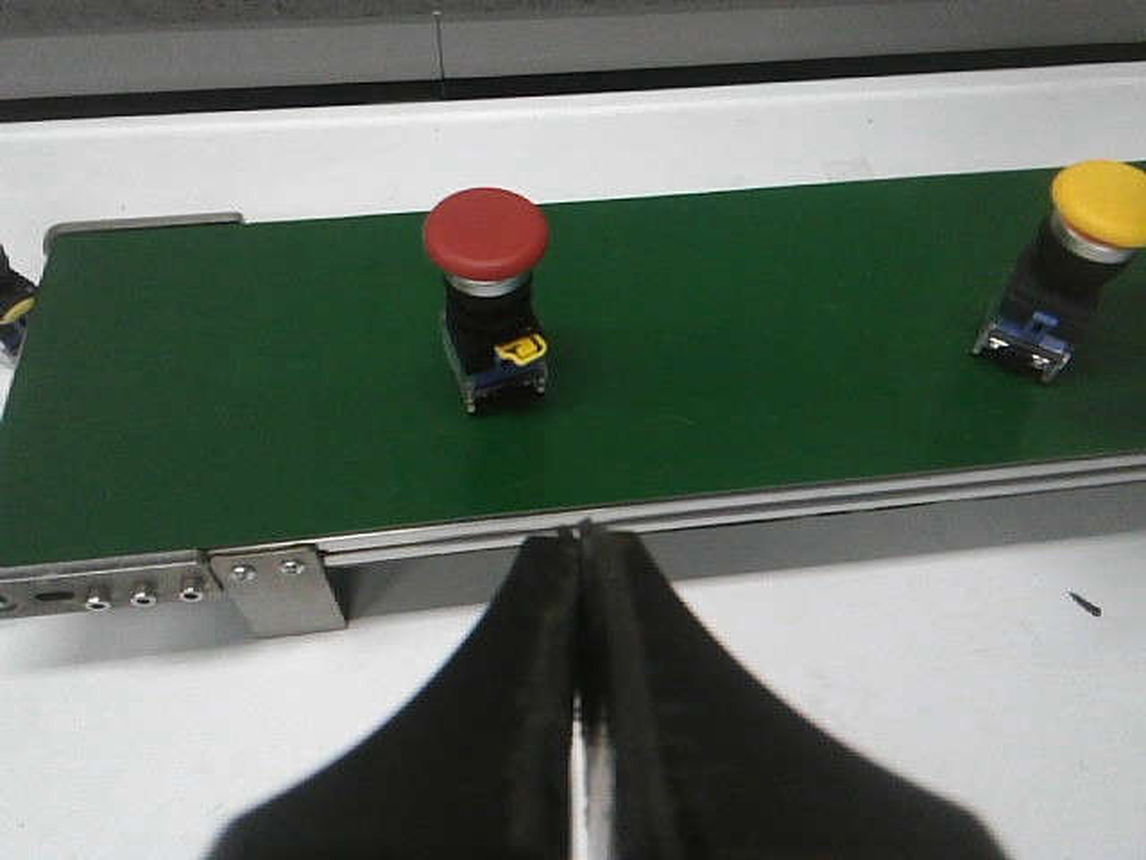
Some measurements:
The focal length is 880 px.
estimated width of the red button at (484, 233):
37 mm
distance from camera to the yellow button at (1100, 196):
285 mm
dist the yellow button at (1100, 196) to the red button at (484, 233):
198 mm
